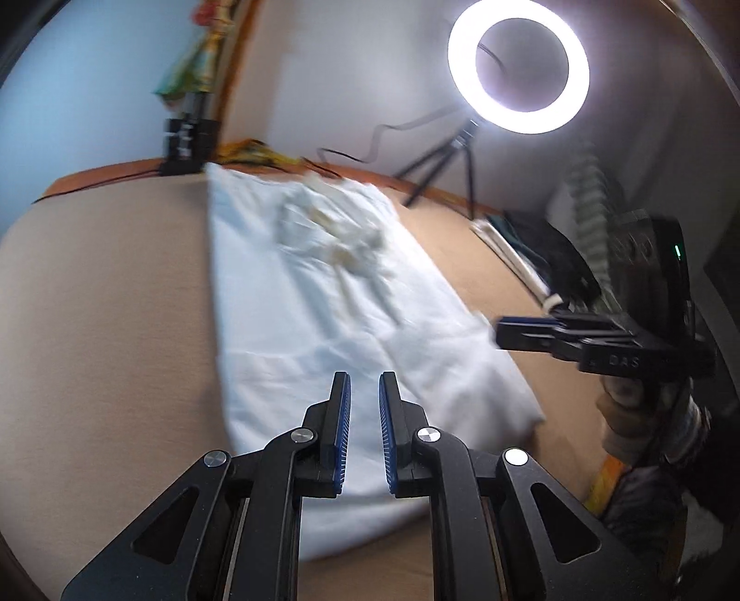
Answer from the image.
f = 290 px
Is the spot at [264, 195] at a shallower depth than the spot at [141, 266]? Write 1 for yes and 0 for no. -> 0
Is the spot at [502, 337] at a shallower depth than the spot at [231, 113]? Write 1 for yes and 0 for no. -> 1
Is the spot at [409, 124] at a shallower depth than the spot at [459, 184]? Write 1 for yes and 0 for no. -> 1
Can you estimate how far the spot at [459, 184] is from the spot at [502, 337]? Tell me briefly. -> Straight line: 0.565 m.
